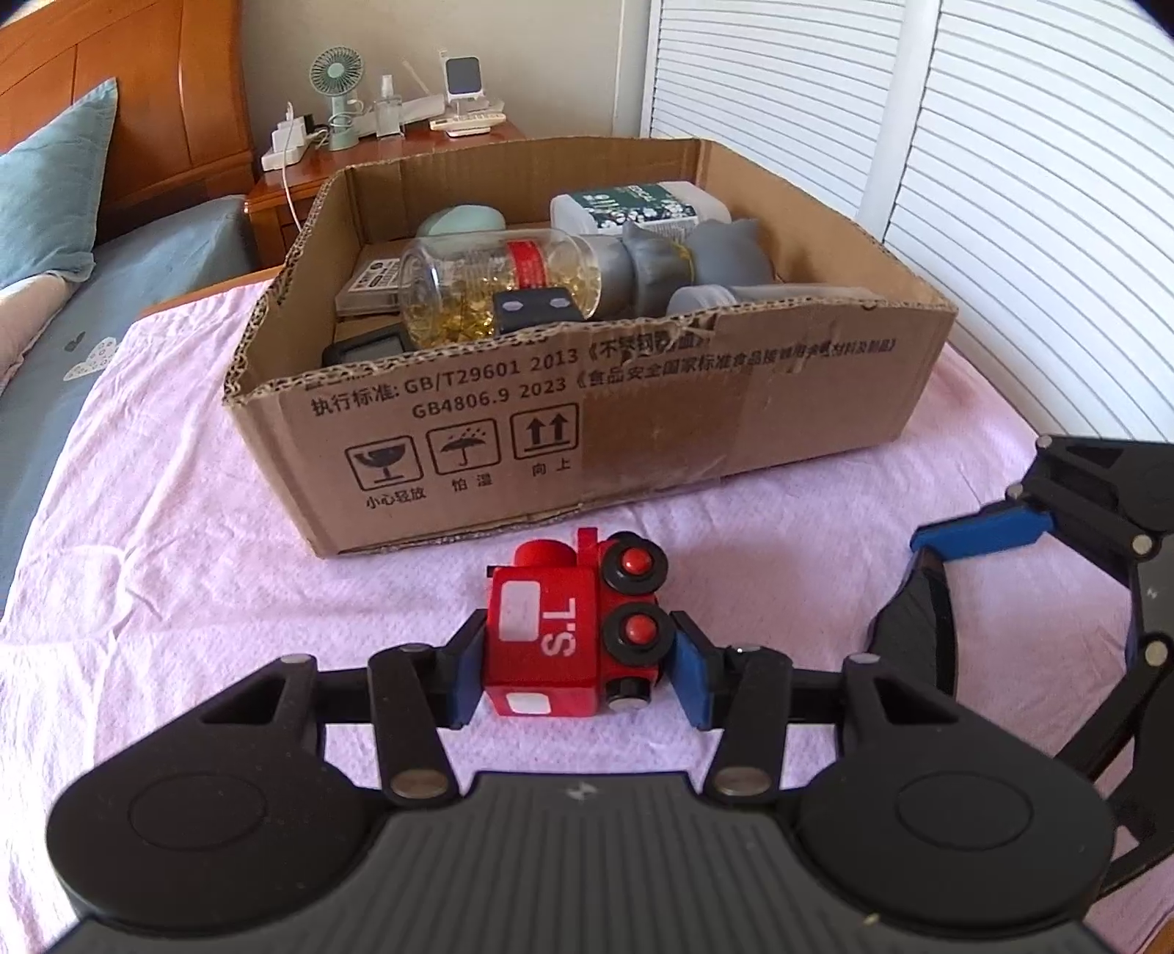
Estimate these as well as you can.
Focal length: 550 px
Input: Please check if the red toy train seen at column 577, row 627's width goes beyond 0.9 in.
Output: Yes
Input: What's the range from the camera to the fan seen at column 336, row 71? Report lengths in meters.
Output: 0.677
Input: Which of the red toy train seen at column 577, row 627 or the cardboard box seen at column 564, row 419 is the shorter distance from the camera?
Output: red toy train
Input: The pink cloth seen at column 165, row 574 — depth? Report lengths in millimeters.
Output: 169
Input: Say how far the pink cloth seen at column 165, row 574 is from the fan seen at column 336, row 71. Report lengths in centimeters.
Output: 96.3
